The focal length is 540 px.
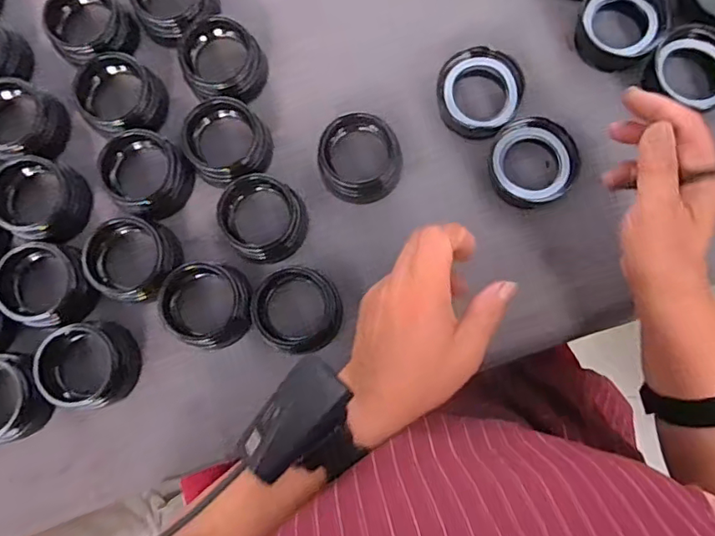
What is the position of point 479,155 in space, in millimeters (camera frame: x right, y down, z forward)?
(100, -92, 439)

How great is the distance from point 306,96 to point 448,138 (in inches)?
4.93

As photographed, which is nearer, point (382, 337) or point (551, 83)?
point (382, 337)

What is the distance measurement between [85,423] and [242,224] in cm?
19.4

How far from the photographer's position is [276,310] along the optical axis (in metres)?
0.428

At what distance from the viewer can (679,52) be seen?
44.6 centimetres

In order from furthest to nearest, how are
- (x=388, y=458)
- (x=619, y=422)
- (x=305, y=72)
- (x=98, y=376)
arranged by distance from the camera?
(x=619, y=422)
(x=305, y=72)
(x=98, y=376)
(x=388, y=458)

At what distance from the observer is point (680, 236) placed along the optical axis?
0.318 m

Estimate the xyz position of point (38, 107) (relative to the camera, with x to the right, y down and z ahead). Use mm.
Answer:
(-261, -132, 462)

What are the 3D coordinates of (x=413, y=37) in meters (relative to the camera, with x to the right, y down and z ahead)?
(0.048, -0.197, 0.466)

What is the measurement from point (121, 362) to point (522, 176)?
34.6 cm

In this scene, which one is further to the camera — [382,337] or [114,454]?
[114,454]

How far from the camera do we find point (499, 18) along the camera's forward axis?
46.3 cm

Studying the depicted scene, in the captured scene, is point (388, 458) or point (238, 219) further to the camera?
point (238, 219)

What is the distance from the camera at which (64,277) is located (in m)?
0.446

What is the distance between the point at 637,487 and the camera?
274 millimetres

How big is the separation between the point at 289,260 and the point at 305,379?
0.514 feet

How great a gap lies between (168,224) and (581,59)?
0.373 m

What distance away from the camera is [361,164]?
444 millimetres

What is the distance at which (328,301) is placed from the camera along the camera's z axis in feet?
1.414

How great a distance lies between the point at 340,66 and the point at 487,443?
1.071ft

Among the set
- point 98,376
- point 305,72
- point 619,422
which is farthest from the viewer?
point 619,422

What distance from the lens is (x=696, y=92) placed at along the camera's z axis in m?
0.444
